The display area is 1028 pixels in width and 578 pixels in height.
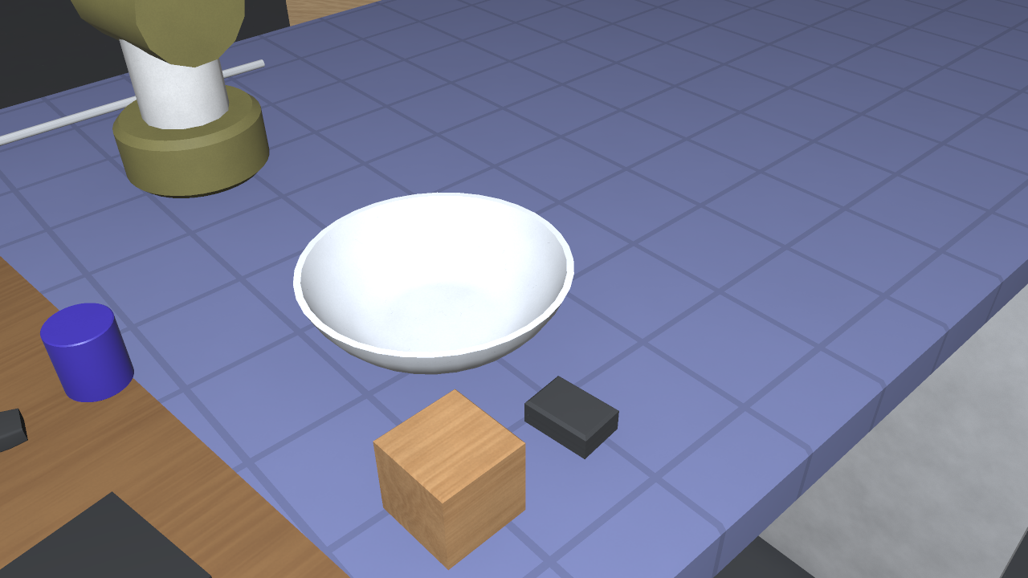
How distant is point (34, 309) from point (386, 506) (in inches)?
8.25

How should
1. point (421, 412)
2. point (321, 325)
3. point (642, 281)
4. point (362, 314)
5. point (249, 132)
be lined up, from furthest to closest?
1. point (249, 132)
2. point (642, 281)
3. point (362, 314)
4. point (321, 325)
5. point (421, 412)

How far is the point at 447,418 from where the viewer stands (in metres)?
0.29

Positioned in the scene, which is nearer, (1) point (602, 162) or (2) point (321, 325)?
(2) point (321, 325)

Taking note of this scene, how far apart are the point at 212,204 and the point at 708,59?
355 mm

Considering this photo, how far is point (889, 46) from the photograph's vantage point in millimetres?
636

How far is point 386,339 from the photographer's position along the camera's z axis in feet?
1.23

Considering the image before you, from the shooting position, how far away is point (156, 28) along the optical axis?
1.365 ft

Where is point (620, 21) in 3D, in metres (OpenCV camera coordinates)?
(0.083, -0.208, 0.680)

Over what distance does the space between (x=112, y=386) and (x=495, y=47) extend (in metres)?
0.39

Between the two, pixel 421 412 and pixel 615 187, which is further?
pixel 615 187

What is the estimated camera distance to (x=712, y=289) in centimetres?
40.7

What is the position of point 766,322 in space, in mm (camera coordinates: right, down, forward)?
(112, 15, 388)

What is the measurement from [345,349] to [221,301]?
0.324 feet

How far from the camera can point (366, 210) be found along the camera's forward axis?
1.321ft

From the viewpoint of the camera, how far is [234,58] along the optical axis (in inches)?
24.75

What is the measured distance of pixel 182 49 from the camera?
1.414 ft
